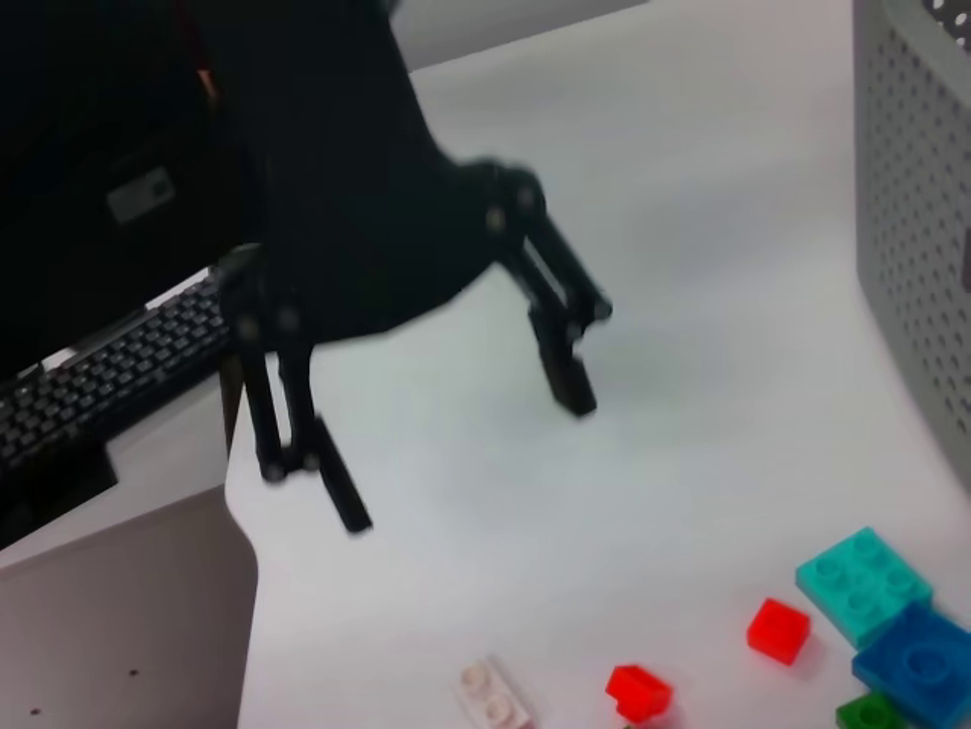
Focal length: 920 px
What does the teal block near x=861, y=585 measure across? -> I'd estimate 3.2 cm.
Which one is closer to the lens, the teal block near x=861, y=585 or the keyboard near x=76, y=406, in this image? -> The teal block sits closer.
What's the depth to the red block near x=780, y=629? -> About 30.3 cm from the camera.
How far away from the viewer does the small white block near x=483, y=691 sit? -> Looks like 32.6 cm.
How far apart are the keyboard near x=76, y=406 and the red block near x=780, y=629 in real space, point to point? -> approx 71.7 cm
